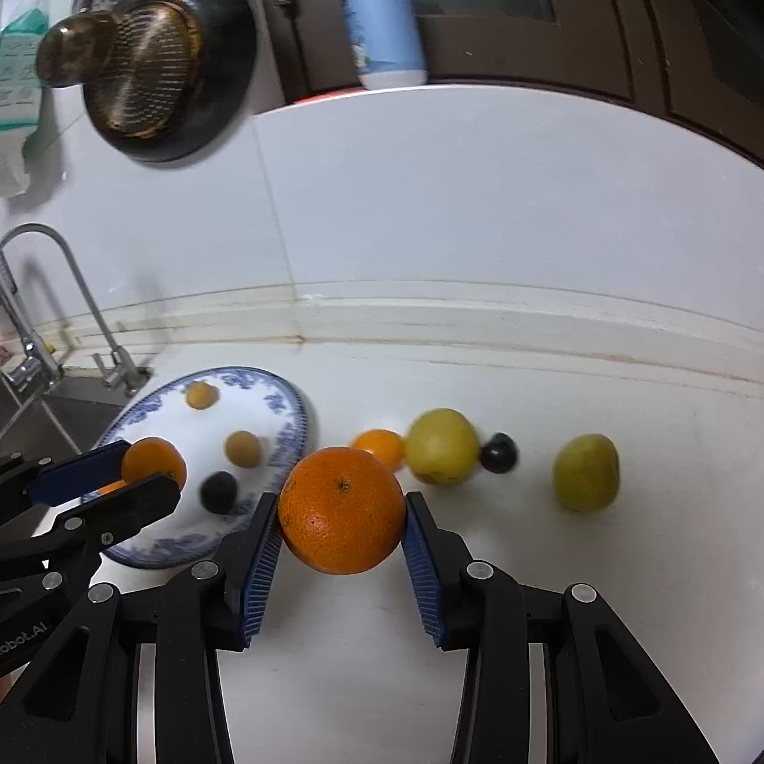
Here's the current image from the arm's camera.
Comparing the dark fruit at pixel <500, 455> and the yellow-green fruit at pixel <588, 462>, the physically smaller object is the dark fruit.
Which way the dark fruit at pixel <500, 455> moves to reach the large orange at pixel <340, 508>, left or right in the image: left.
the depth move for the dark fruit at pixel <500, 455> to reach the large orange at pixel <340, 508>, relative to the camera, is closer
